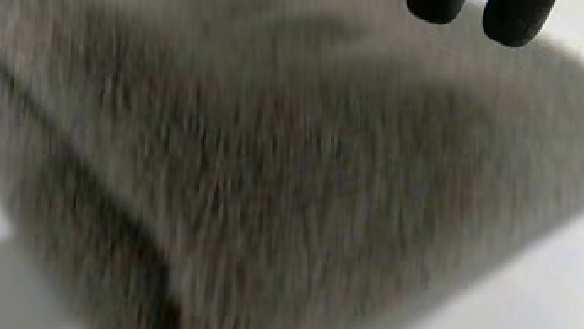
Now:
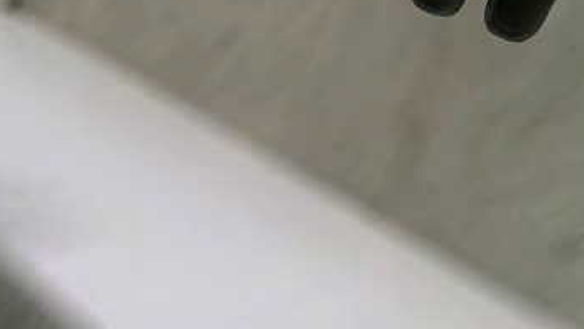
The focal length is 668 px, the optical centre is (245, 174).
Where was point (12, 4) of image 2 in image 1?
out of view
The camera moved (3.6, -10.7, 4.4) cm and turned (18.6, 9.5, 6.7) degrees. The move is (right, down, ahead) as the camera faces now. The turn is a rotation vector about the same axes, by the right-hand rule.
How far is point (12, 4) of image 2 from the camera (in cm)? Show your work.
In image 1: out of view, so can't triangulate
Depth ≈ 93.8 cm
